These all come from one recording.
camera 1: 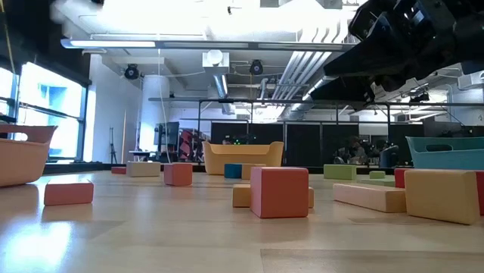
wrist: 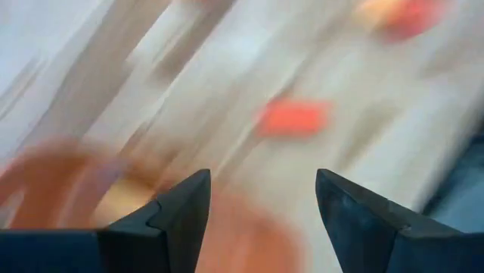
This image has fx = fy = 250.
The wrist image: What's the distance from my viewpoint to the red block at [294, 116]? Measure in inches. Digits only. 9.7
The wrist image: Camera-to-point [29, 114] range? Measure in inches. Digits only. 8.2
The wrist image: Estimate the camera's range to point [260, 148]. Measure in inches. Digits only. 10.1
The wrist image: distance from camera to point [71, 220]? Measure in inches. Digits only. 8.7
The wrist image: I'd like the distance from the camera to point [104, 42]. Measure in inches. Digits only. 8.5
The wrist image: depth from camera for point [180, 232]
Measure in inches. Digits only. 2.7
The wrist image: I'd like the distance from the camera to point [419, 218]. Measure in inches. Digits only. 2.6
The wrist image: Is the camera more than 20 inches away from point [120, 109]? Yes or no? no
